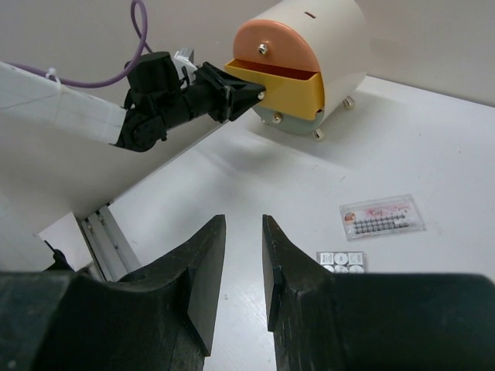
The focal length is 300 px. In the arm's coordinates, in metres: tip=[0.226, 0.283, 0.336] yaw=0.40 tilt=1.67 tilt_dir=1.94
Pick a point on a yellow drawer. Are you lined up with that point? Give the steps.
Yellow drawer: pixel (295, 93)
Where the gripper would land, going straight down: below the picture
Offset right in the picture ~ 0.034 m
Offset up in the picture ~ 0.414 m
Picture right, in the arm's axes = (cos(yaw), sin(yaw)) = (cos(0.40), sin(0.40)) = (0.921, 0.389)
Picture up, in the arm's axes = (-sin(yaw), cos(yaw)) = (-0.389, 0.921)
Move = offset right * picture right + offset up * picture up = 0.034 * (0.921, 0.389) + 0.414 * (-0.389, 0.921) = (-0.130, 0.395) m
Goal = tip + move = (0.226, 0.283) + (-0.130, 0.395) = (0.096, 0.678) m
Length of the move = sqrt((-0.130)**2 + 0.395**2) = 0.416 m
Lined up (within 0.02 m)? 0.416 >= 0.02, so no
